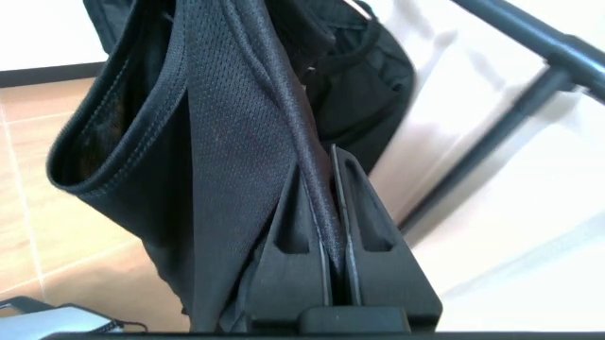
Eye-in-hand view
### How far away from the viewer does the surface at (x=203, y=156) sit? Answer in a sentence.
The surface at (x=203, y=156) appears at a camera distance of 130 mm.

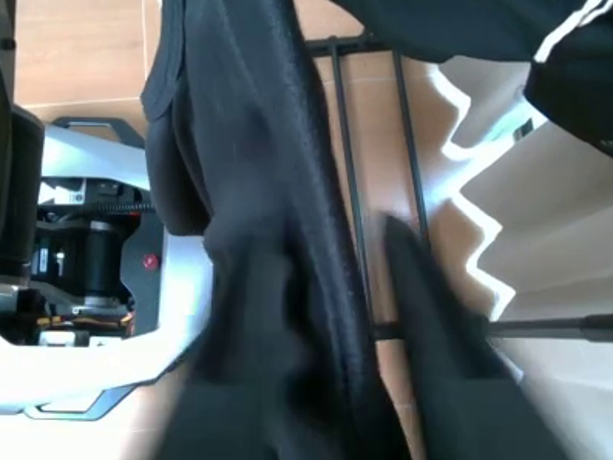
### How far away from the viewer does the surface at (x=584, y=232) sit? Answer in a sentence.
The surface at (x=584, y=232) appears at a camera distance of 870 mm.

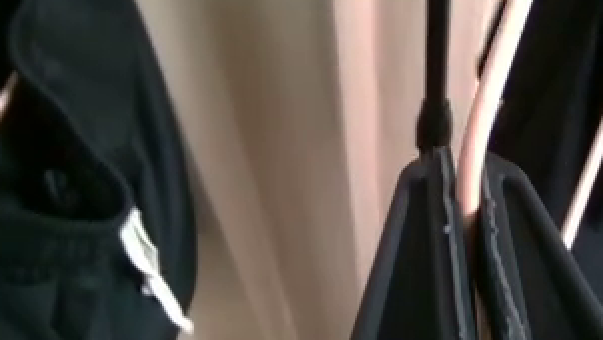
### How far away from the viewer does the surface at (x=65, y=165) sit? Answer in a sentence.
The surface at (x=65, y=165) appears at a camera distance of 359 mm.

